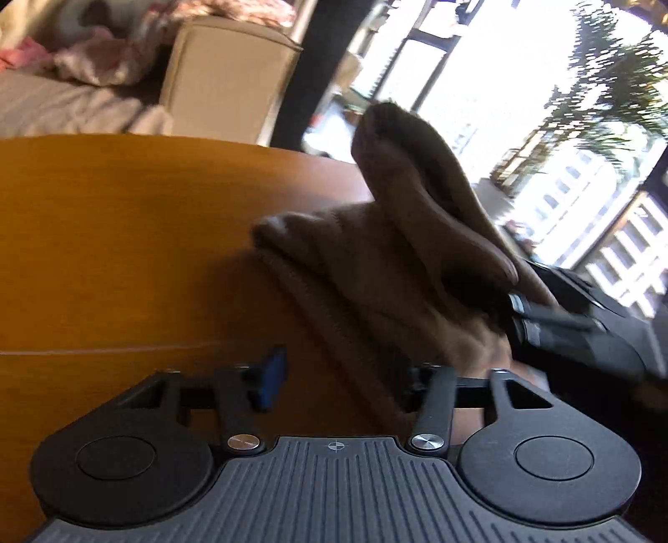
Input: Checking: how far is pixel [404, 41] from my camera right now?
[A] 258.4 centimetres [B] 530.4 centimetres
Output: A
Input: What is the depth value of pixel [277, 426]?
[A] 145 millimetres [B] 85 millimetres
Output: A
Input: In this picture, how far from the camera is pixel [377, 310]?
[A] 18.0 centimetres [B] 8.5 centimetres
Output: A
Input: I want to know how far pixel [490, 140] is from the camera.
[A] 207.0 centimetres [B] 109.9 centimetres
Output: A
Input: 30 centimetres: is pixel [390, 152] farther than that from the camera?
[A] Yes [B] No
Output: B
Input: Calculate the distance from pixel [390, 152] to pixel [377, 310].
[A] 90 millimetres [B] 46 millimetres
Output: A
